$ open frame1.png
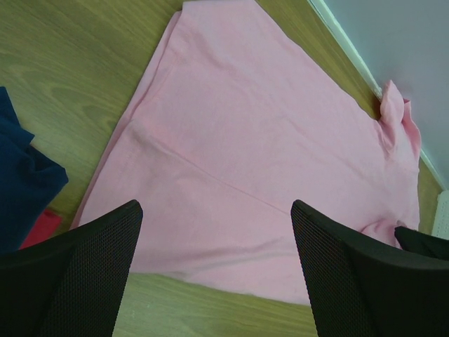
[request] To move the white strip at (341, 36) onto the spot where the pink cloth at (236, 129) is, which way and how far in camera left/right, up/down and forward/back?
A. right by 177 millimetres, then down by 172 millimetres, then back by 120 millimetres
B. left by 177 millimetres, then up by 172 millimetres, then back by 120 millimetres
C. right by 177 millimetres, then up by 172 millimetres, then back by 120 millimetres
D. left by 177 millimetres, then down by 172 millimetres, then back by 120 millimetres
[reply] D.
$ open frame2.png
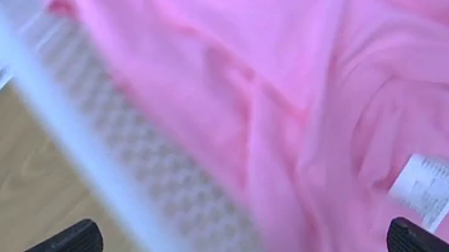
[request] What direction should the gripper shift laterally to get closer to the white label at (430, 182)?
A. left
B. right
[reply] B.
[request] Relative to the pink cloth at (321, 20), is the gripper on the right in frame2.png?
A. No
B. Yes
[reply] A.
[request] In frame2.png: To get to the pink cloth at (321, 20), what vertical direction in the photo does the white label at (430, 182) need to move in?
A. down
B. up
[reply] B.
